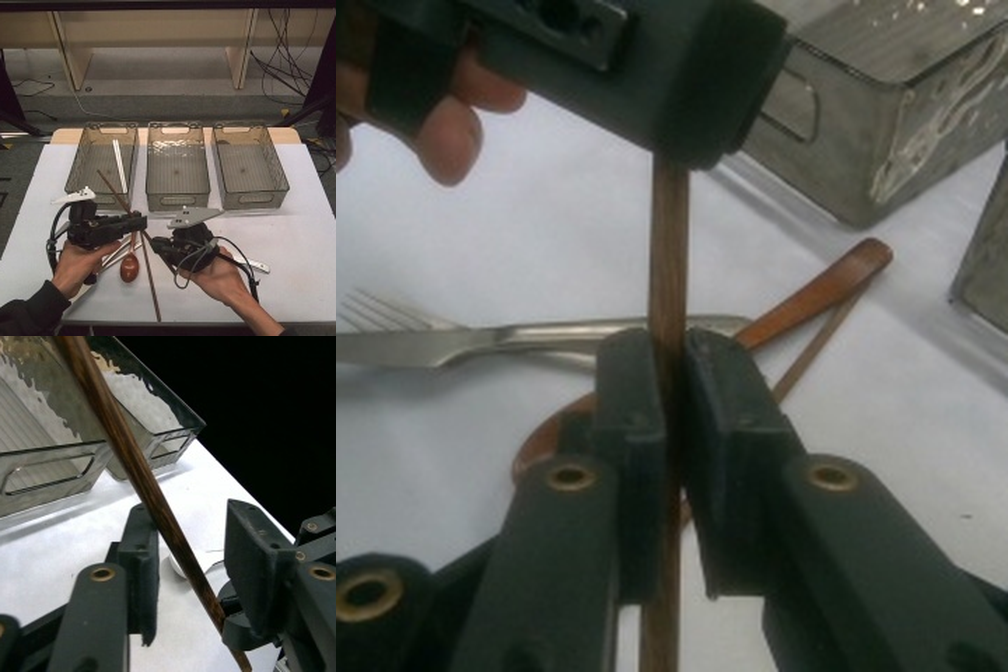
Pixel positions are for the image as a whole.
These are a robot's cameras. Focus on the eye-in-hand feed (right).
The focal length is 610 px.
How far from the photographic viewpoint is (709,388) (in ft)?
0.27

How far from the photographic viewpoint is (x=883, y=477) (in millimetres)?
224

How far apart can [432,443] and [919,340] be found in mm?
204

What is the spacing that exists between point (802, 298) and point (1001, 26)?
0.13 m

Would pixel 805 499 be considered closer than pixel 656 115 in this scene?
Yes

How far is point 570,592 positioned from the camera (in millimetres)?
51

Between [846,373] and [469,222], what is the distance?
207 mm

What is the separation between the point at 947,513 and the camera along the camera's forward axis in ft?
0.71

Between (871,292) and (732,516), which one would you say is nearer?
(732,516)

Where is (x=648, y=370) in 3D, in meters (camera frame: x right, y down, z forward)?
(-0.004, 0.005, 0.086)

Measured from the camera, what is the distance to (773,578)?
7.2 cm

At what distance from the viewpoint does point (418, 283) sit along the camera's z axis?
0.30m

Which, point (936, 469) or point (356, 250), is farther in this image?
point (356, 250)

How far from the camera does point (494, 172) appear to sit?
0.34m

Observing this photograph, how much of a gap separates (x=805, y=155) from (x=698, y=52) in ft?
0.71

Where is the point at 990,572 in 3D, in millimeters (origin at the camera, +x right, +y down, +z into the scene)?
(101, 76, 204)

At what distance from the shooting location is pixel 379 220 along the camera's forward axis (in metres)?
0.33
